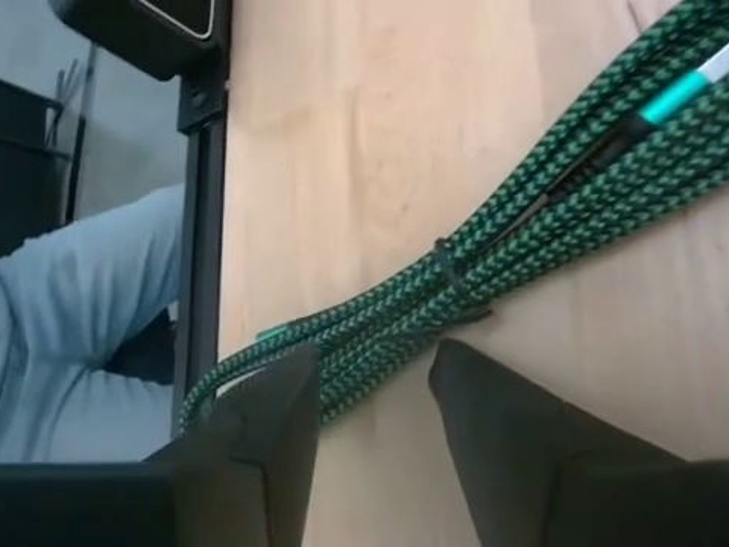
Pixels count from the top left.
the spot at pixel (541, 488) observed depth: 0.067 meters
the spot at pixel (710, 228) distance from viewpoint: 0.083 meters
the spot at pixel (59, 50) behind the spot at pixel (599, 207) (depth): 1.784 meters
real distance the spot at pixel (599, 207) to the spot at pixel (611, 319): 0.020 meters
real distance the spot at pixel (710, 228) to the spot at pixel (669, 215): 0.006 meters
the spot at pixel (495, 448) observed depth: 0.080 meters
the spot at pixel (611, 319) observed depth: 0.088 meters
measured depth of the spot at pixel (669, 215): 0.086 meters
